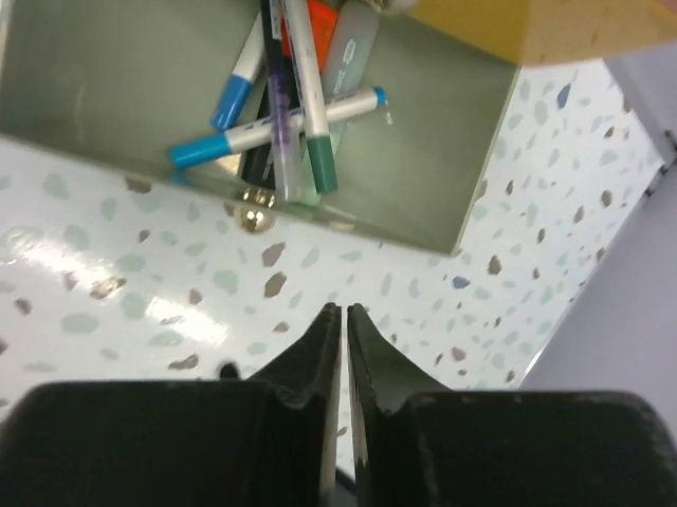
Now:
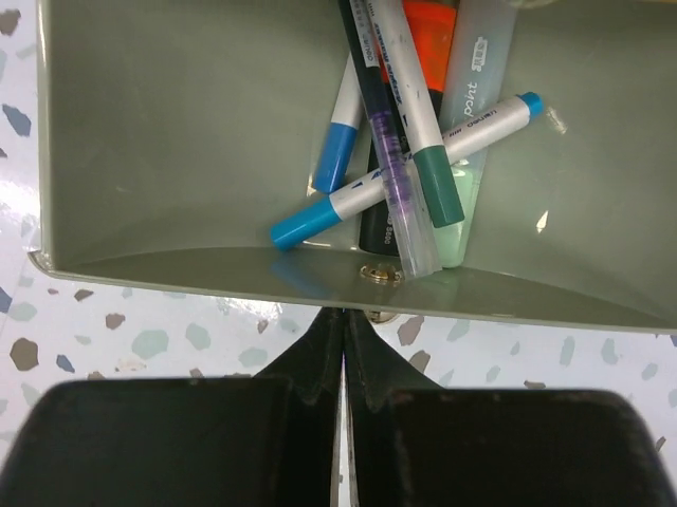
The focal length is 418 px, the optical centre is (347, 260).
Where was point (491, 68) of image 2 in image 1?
[356, 63]
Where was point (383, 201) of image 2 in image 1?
[268, 143]
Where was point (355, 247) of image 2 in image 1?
[238, 177]
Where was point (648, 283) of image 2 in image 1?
[433, 226]
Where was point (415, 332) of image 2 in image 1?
[276, 256]
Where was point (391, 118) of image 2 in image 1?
[286, 82]
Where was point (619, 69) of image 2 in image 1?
[433, 85]
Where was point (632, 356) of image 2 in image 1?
[425, 292]
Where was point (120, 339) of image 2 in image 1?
out of view
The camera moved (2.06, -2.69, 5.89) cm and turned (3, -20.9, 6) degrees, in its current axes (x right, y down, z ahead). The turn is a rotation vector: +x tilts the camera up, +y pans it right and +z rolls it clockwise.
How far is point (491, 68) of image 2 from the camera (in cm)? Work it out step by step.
In image 1: (356, 63)
Lens distortion: small
Without the rotation = (356, 63) rotated by (-3, 20.9, -6) degrees = (493, 69)
Parallax in x = 493 - 491 = 2 px, too small to triangulate
Depth by eye ≈ 17.0 cm
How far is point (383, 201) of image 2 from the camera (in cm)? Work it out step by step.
In image 1: (268, 143)
Lens distortion: small
Without the rotation = (268, 143) rotated by (-3, 20.9, -6) degrees = (411, 168)
Parallax in y = 168 - 201 = -33 px
Pixels from centre = 168 - 260 = -92 px
Depth = (focal length * move down - pixels from centre * move ahead) / parallax = (418 * (-2.69) - (-92) * 5.89) / (-33) = (-1124.42 - (-541.88)) / (-33) = -582.54 / (-33) = 17.7 cm
